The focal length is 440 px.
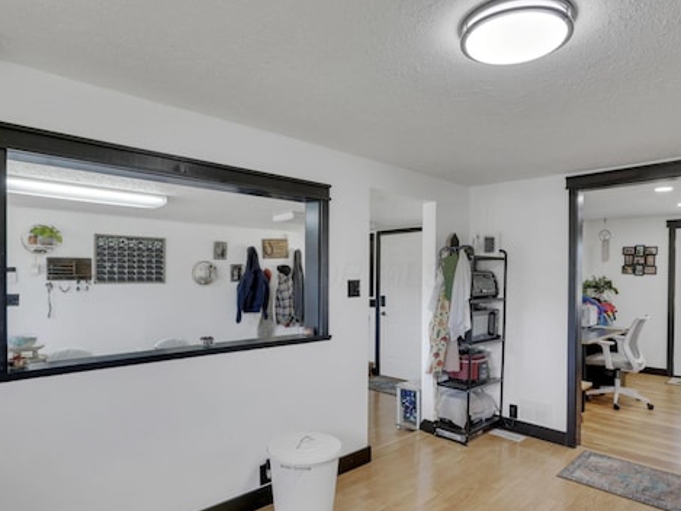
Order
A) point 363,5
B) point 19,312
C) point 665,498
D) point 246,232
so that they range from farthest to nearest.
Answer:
point 246,232 > point 19,312 > point 665,498 > point 363,5

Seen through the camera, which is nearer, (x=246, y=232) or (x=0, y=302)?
(x=0, y=302)

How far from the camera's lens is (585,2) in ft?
4.39

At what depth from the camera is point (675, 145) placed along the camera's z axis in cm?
272

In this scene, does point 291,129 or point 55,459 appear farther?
point 291,129

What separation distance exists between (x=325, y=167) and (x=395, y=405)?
2.73m

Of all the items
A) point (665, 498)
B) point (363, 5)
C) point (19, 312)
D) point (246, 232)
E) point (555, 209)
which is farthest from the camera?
point (246, 232)

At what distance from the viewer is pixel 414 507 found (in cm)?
253

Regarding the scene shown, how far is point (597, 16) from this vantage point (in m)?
1.41

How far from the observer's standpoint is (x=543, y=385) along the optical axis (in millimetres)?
3574

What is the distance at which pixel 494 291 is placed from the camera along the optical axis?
3831 mm

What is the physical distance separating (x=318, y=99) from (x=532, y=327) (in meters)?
2.69

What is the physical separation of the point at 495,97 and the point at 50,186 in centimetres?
310

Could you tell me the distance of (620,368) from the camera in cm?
447

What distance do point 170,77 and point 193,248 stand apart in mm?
3665

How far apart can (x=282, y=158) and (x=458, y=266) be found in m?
1.67

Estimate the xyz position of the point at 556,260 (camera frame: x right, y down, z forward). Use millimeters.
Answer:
(1777, 46, 3569)

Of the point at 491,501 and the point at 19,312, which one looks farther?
the point at 19,312

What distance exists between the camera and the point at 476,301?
3637 millimetres

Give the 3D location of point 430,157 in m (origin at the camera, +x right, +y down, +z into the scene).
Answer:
(0.64, -0.69, 3.14)

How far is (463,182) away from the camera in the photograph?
392 centimetres

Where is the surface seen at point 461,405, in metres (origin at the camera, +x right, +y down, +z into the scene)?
(0.99, 1.24, 3.54)

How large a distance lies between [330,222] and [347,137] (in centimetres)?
57
